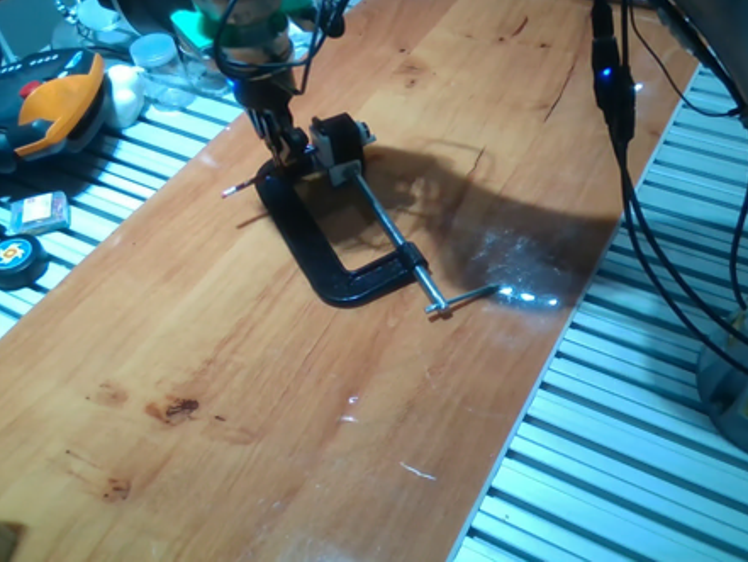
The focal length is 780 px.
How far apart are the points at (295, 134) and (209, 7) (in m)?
0.181
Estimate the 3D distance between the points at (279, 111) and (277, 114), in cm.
0.5
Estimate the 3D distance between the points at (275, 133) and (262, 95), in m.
0.066
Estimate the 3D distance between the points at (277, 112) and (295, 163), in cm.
9.8
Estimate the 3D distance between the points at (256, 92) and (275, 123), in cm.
5.0
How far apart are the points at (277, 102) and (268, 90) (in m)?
0.020
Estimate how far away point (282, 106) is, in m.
0.923
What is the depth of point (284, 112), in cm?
93.0
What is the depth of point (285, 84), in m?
0.910
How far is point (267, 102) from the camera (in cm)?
91.0
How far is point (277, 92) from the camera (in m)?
0.907
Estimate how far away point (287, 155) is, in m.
0.959
